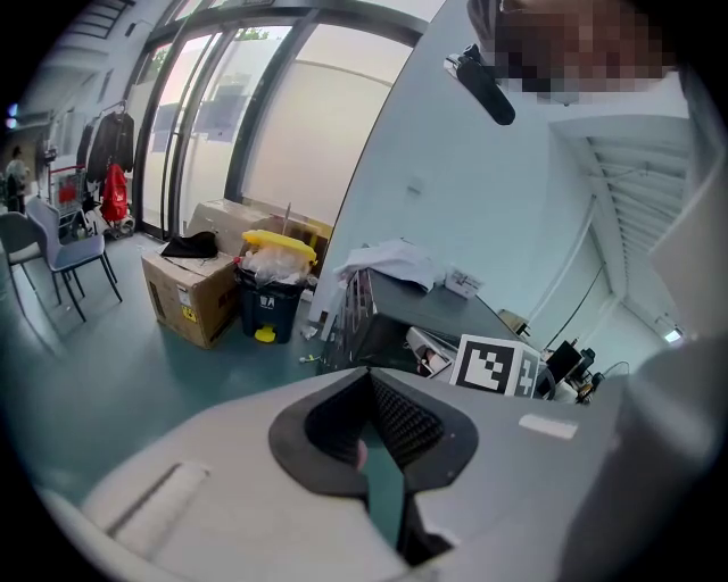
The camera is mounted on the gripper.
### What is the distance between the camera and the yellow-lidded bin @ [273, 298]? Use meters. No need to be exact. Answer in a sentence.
I'd say 0.84m.

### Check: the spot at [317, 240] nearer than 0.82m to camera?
No.

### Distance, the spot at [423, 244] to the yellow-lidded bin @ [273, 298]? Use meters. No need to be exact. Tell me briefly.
Roughly 0.97m in a straight line.

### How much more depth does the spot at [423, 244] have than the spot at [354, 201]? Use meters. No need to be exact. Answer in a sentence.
The gap is 0.14m.

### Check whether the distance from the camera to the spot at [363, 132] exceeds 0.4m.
Yes.

